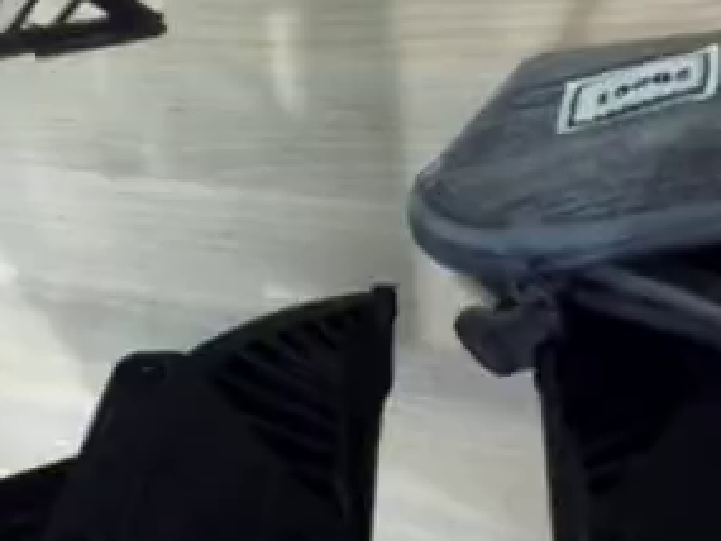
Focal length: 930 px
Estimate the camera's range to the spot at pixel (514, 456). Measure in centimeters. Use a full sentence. The camera is separated from the spot at pixel (514, 456) by 29.6cm.
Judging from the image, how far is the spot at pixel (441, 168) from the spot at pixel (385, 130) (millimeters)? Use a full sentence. distance from the spot at pixel (441, 168) to the spot at pixel (385, 130) is roughly 60mm
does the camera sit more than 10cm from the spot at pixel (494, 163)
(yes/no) yes
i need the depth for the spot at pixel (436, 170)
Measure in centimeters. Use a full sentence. From where the picture was taken, the spot at pixel (436, 170) is about 22.8cm away.
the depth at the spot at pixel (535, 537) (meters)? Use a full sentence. The z-distance from the camera to the spot at pixel (535, 537) is 0.302m.
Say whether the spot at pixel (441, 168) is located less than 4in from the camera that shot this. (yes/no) no
